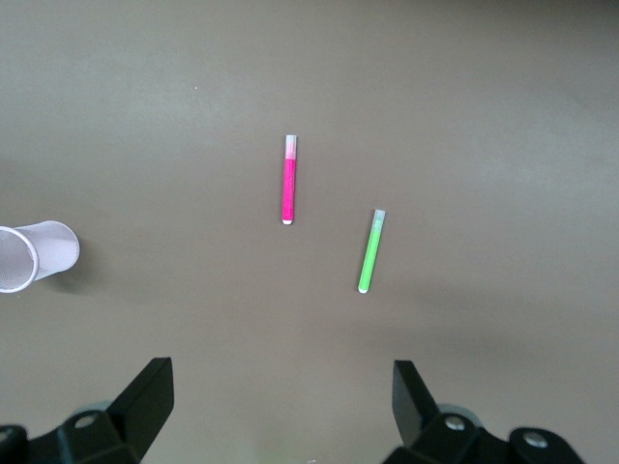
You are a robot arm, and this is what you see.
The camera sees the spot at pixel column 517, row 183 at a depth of 57 cm.
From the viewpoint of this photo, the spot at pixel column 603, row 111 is 55 cm away.
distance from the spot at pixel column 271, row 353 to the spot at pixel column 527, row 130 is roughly 53 cm
